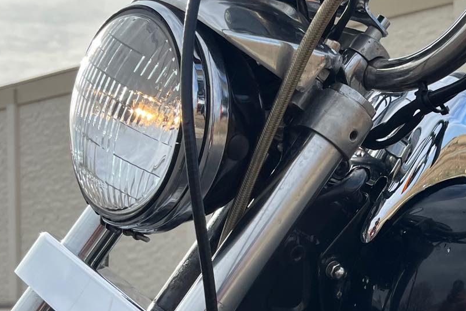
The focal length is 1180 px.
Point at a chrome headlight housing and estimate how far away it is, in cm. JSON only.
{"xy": [144, 120], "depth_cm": 83.2}
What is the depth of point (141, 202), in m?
0.827
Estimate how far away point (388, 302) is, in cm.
90.0
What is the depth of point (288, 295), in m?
0.923
